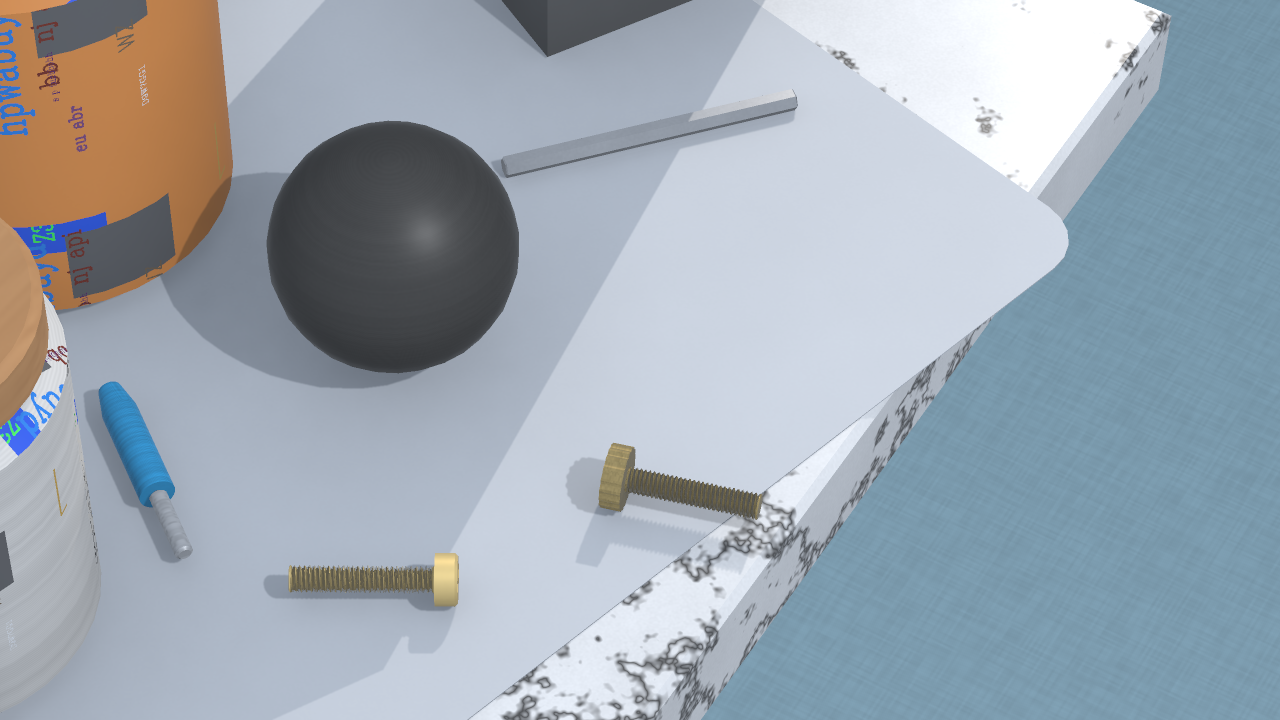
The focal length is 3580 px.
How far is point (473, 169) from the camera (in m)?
0.78
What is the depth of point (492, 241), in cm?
77.8
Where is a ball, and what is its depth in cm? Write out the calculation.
Pixel: (393, 247)
Edge pixels: (267, 247), (518, 247)
Span in the image = 518 - 267 = 251 px
True span ≈ 5.5 cm
Depth = focal length · true span / span in the image = 3580 · 5.5 / 251 = 78.4 cm
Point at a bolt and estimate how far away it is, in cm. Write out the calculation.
Pixel: (667, 487)
Edge pixels: (602, 473), (760, 507)
Span in the image = √((760 - 602)² + (507 - 473)²) = 162 px
True span ≈ 3.5 cm
Depth = focal length · true span / span in the image = 3580 · 3.5 / 162 = 77.3 cm
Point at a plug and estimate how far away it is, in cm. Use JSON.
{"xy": [142, 462], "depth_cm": 77.8}
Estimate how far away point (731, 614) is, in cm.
76.8
